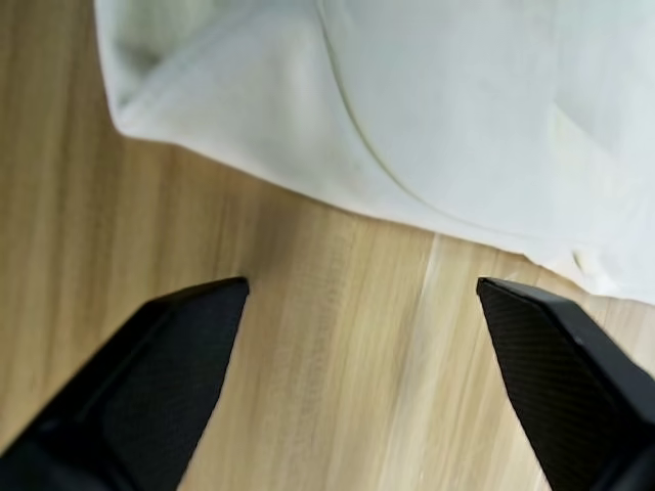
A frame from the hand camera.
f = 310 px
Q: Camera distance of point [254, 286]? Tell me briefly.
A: Maybe 109 mm.
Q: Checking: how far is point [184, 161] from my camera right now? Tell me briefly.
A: Approximately 90 mm.
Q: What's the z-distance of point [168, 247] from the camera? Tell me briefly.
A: It's roughly 93 mm from the lens.
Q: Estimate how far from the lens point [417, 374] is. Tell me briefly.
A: 156 mm.
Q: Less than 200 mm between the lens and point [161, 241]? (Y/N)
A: Y
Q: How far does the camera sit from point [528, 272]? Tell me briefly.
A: 174 mm, roughly.
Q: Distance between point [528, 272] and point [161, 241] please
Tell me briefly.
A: Close to 180 mm.
